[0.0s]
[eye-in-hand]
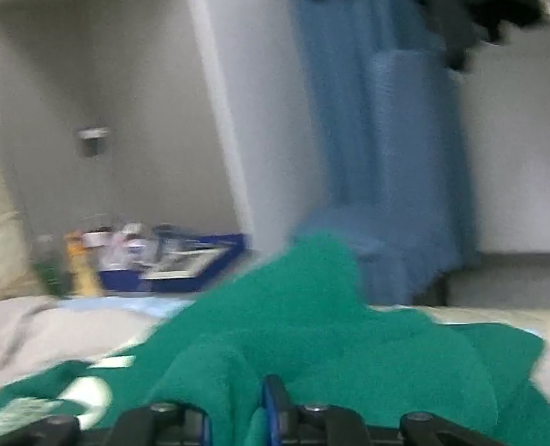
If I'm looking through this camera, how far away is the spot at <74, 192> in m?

Approximately 1.37 m.

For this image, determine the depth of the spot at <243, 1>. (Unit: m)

Approximately 1.53 m.

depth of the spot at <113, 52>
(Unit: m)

Approximately 1.38 m.

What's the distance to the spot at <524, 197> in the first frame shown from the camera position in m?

Approximately 1.98 m.

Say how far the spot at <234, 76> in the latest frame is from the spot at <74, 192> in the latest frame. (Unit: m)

Approximately 0.61 m.

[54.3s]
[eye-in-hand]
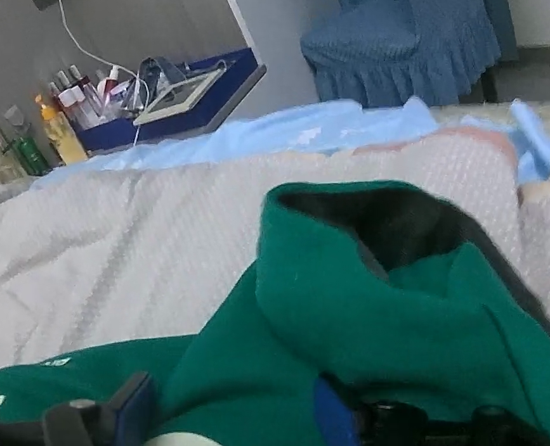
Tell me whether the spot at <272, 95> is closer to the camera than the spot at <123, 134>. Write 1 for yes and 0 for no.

0

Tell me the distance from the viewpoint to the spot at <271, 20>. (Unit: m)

Approximately 1.17 m.

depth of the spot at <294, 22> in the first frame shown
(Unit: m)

Approximately 2.01 m.

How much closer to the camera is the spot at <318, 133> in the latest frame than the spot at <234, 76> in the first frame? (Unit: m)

0.93 m.

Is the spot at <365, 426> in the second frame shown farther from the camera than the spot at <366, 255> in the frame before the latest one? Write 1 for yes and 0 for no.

0

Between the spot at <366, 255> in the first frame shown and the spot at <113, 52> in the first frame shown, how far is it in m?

Approximately 1.02 m.

